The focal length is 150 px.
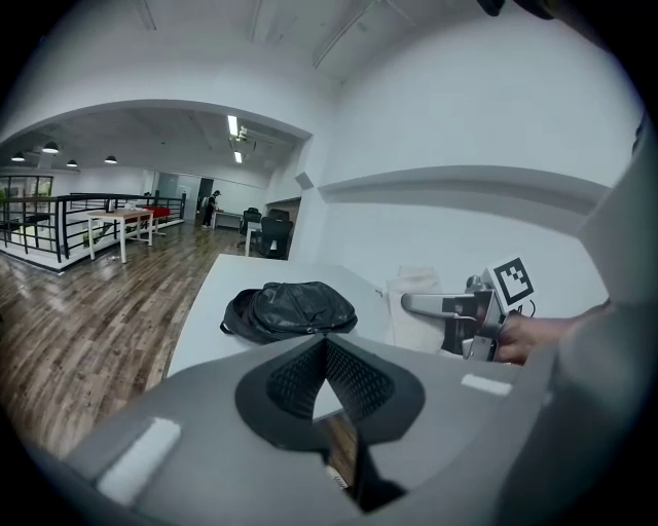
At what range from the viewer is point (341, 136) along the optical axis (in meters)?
1.364

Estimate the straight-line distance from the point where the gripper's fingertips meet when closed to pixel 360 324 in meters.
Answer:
0.501

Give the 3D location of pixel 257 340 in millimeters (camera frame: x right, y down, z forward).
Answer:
(-150, 182, 310)

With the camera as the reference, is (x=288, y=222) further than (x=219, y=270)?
Yes

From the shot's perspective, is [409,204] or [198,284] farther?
[198,284]

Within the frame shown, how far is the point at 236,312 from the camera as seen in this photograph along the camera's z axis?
0.377 metres

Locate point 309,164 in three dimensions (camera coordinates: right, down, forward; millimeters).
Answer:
(-163, -1088, 1613)

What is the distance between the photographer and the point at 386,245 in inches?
40.05

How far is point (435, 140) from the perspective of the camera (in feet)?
1.837

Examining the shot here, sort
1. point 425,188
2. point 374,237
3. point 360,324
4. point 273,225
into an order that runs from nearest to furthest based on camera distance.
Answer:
point 360,324 → point 425,188 → point 374,237 → point 273,225

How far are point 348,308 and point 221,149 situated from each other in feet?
22.470

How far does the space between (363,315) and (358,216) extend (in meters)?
0.917

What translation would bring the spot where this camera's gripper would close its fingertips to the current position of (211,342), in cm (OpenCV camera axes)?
(-27.9, 14.6, 18.8)

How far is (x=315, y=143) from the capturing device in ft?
5.157

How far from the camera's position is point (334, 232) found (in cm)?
159.8

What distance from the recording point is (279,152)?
4444 mm

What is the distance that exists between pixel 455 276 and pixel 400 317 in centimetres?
65.5

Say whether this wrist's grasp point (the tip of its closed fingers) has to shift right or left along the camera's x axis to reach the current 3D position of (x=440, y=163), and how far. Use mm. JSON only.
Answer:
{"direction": "right", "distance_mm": 530}

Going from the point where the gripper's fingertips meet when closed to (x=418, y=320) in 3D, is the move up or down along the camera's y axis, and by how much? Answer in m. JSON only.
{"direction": "down", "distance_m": 0.035}

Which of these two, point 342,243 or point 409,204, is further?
point 342,243

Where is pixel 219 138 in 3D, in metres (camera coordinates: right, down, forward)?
(-3.572, -4.158, 3.873)

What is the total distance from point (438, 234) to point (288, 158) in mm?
4313

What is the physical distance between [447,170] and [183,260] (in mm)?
3462

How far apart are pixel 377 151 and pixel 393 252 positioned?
0.707 metres

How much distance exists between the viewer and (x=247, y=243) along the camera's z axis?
111.31 inches

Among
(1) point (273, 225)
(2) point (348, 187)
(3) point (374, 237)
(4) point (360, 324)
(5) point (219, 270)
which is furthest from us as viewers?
(1) point (273, 225)

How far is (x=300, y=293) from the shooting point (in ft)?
1.643
